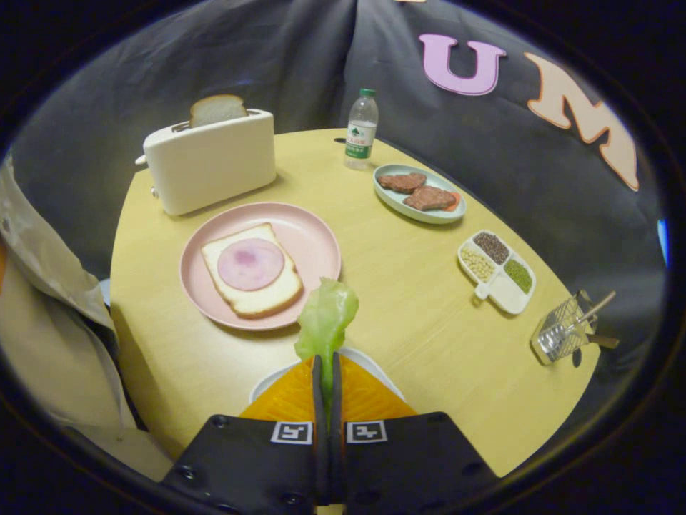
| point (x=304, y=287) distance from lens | 27.7 centimetres. |
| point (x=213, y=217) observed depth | 29.7 centimetres. |
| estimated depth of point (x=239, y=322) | 22.5 centimetres. |
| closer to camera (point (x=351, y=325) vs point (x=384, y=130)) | Point (x=351, y=325). |
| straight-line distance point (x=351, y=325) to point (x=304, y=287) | 7.6 centimetres. |
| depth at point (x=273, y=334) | 24.0 centimetres. |
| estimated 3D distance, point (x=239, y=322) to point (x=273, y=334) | 4.1 centimetres. |
